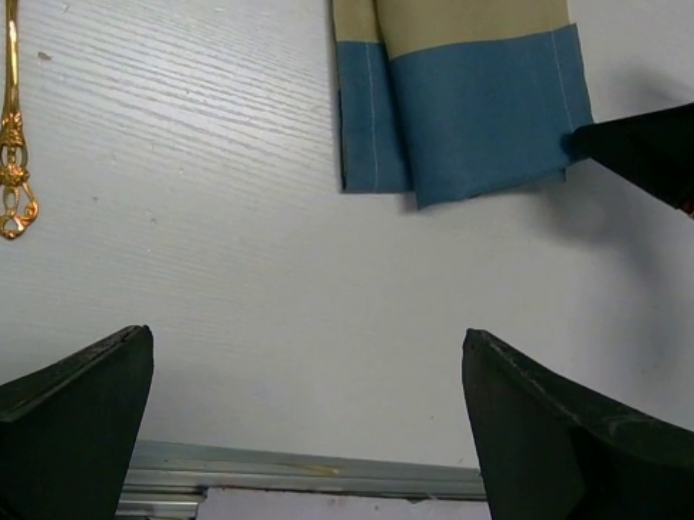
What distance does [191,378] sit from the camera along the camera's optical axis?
34.6 cm

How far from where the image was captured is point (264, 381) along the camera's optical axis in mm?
364

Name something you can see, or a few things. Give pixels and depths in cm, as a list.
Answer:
- fork (10, 86): 29.5 cm

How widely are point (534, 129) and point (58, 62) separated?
297 mm

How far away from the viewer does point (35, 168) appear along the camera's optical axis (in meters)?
0.303

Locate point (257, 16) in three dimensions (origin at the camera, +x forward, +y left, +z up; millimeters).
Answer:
(343, 55, 148)

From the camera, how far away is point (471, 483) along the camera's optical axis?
1.433 feet

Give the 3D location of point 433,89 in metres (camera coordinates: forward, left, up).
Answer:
(0.363, -0.055, 0.108)

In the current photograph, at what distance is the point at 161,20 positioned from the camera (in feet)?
1.056

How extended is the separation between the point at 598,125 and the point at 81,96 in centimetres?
32.1

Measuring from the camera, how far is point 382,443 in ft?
1.321

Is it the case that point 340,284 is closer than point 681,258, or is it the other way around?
point 340,284

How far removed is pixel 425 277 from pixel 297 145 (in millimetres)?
130

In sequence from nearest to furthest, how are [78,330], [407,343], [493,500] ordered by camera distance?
[493,500], [78,330], [407,343]

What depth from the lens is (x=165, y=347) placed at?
1.109ft

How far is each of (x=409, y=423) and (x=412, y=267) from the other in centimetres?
11.5

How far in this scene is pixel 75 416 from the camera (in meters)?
0.102

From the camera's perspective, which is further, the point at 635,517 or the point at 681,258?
the point at 681,258
